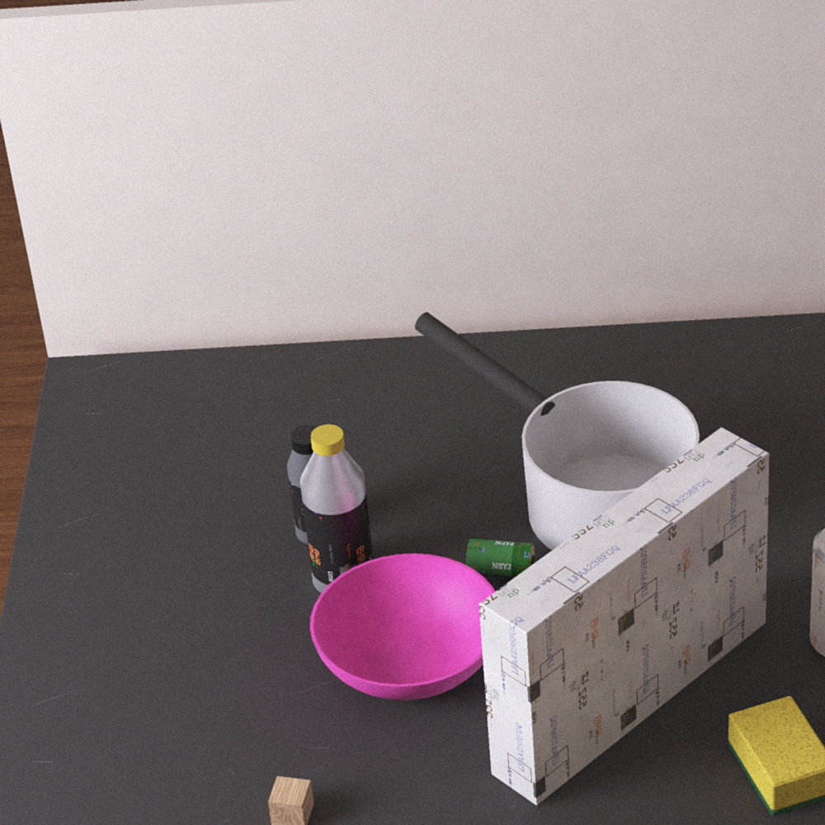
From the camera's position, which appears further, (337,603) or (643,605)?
(337,603)

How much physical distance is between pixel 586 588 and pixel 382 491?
473mm

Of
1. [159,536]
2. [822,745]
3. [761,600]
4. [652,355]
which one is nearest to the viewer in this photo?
[822,745]

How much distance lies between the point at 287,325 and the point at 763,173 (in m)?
0.545

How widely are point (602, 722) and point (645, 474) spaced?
37.8 cm

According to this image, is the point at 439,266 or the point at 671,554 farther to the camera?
the point at 439,266

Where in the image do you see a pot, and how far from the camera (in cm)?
(581, 438), 256.2 cm

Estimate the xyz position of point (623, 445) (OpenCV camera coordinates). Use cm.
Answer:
(21.2, 3.3, 257.0)

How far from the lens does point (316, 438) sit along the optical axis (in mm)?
2359

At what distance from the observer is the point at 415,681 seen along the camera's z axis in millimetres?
2350

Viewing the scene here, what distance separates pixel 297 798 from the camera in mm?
2211

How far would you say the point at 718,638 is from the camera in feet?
7.648

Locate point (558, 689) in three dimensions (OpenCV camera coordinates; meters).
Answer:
(0.123, 0.234, 2.168)

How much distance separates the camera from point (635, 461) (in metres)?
2.570

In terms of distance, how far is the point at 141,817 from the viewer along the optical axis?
88.50 inches

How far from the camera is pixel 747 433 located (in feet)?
8.524

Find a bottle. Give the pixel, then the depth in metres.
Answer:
[334,508], 2.379 metres

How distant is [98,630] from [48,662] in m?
0.059

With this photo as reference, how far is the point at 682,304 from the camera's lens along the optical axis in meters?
2.804
